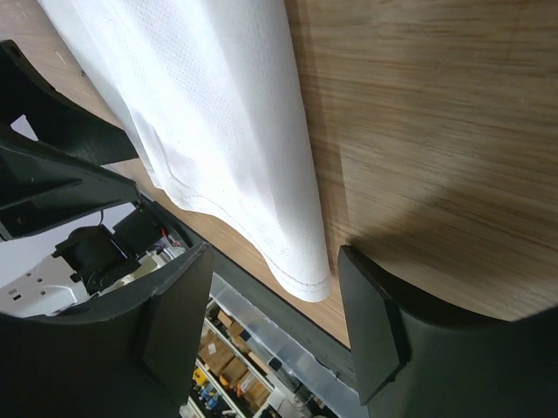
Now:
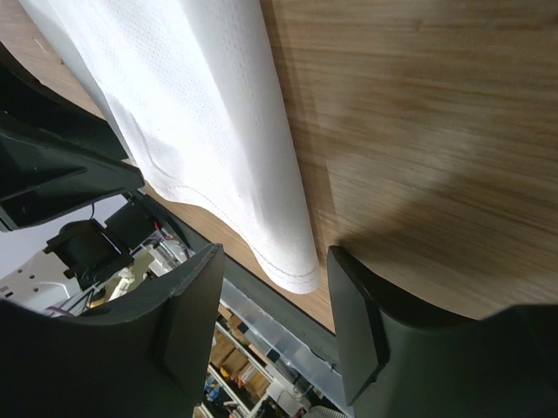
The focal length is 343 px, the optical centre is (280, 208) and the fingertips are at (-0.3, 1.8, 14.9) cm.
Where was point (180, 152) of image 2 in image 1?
[197, 163]
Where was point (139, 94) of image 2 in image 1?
[163, 110]
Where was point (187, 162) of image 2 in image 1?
[204, 172]
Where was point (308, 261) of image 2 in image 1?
[320, 271]
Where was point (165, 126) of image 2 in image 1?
[184, 138]
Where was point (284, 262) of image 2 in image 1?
[298, 271]
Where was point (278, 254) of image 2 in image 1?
[292, 263]
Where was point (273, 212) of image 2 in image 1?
[290, 224]
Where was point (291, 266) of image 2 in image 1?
[304, 275]
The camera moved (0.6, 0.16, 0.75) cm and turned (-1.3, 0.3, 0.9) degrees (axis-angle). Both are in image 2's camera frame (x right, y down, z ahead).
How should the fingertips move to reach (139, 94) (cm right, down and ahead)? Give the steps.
Same point in image 1: (163, 110)
Lens distortion: small
Without the rotation = (163, 110) rotated by (1.3, -0.3, -0.9) degrees = (159, 103)
Parallax in x = 159 - 139 = 20 px
Pixels from centre = 159 - 280 = -121 px
Depth = (focal length * move right - pixels from centre * move ahead) / parallax = (343 * 0.6 - (-121) * 0.75) / 20 = (205.8 - (-90.75)) / 20 = 296.55 / 20 = 14.8 cm
Right of the camera = (x - centre x) * depth / focal length = (139 - 280) * 14.8 / 343 = -6.1 cm
Down from the camera = (y - centre y) * depth / focal length = (94 - 208) * 14.8 / 343 = -4.9 cm
From the fingertips = (right, down, depth) - fingertips = (-6.1, -4.9, 14.8) - (-0.3, 1.8, 14.9) = (-5.8, -6.7, -0.1) cm
Is that point where the fingertips would close? no
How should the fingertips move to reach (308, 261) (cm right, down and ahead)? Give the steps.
Same point in image 1: (320, 271)
Lens distortion: small
Without the rotation = (320, 271) rotated by (1.3, -0.3, -0.9) degrees = (319, 262)
Parallax in x = 319 - 308 = 11 px
Pixels from centre = 319 - 280 = 39 px
Depth = (focal length * move right - pixels from centre * move ahead) / parallax = (343 * 0.6 - 39 * 0.75) / 11 = (205.8 - 29.25) / 11 = 176.55 / 11 = 16.1 cm
Right of the camera = (x - centre x) * depth / focal length = (308 - 280) * 16.1 / 343 = 1.3 cm
Down from the camera = (y - centre y) * depth / focal length = (261 - 208) * 16.1 / 343 = 2.5 cm
From the fingertips = (right, down, depth) - fingertips = (1.3, 2.5, 16.1) - (-0.3, 1.8, 14.9) = (1.6, 0.7, 1.2) cm
Is that point where the fingertips would close? maybe
